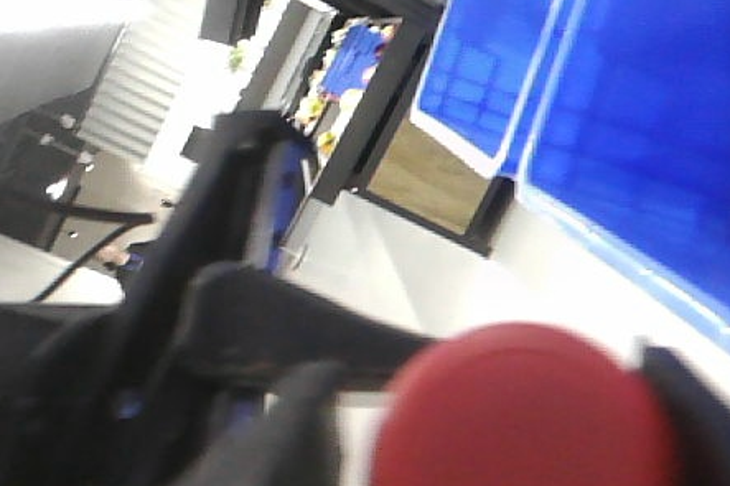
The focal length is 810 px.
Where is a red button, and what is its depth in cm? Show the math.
Pixel: (524, 462)
Endpoints: (373, 464), (676, 464)
Size in the image = 676 - 373 = 303 px
Real size ~ 3.5 cm
Depth = focal length * real size / size in the image = 810 * 3.5 / 303 = 9.4 cm
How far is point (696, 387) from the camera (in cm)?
9.9
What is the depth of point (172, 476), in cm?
15.0
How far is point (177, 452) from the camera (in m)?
0.151
